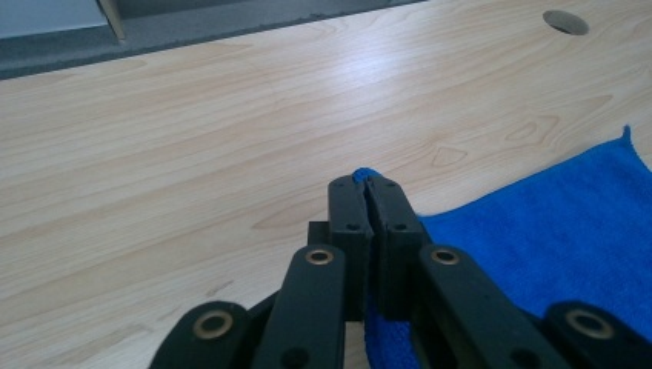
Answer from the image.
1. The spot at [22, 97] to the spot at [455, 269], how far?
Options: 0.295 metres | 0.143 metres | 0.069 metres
0.295 metres
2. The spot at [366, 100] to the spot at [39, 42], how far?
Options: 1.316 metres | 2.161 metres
1.316 metres
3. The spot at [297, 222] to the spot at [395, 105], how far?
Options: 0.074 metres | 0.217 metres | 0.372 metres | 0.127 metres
0.127 metres
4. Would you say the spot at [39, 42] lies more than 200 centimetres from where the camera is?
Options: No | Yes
No
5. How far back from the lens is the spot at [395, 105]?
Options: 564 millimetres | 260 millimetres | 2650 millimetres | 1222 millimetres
260 millimetres
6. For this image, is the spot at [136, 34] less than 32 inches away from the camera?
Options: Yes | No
No
